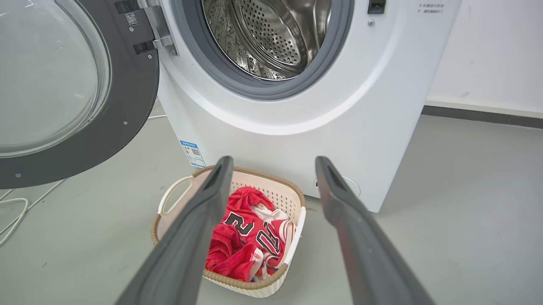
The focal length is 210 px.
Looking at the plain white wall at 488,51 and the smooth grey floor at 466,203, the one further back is the plain white wall.
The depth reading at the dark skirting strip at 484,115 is 0.795 m.
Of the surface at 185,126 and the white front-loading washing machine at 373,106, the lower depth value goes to the white front-loading washing machine at 373,106.
